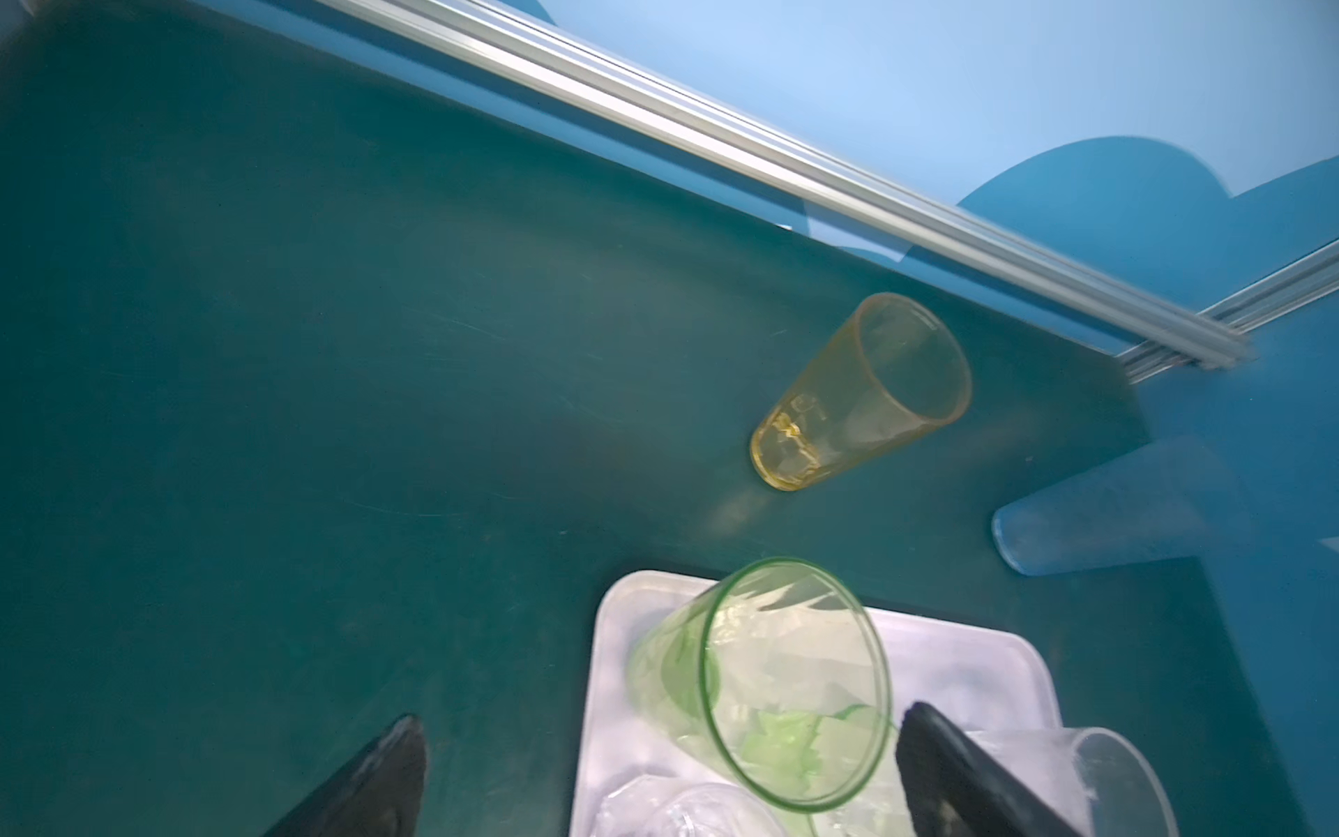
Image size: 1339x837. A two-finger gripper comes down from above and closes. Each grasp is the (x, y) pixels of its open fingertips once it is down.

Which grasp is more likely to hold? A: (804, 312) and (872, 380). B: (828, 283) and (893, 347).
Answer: A

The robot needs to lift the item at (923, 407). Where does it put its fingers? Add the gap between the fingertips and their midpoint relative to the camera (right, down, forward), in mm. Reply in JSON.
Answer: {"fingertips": [[835, 318], [923, 445]], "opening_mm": 90, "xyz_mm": [133, -36, 288]}

